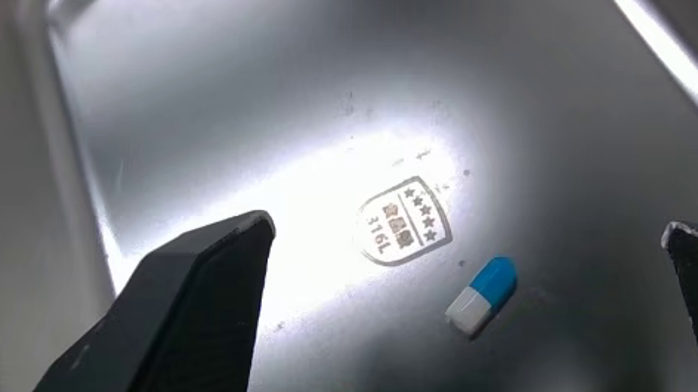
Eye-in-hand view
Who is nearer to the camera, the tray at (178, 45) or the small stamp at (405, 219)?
The small stamp is closest.
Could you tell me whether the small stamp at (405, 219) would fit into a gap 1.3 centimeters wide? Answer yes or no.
no
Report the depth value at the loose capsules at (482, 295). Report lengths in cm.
13.5 centimeters or so.
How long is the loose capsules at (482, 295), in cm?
Best guess, 2.0 centimeters.
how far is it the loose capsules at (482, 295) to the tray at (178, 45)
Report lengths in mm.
About 120 millimeters, straight-line.
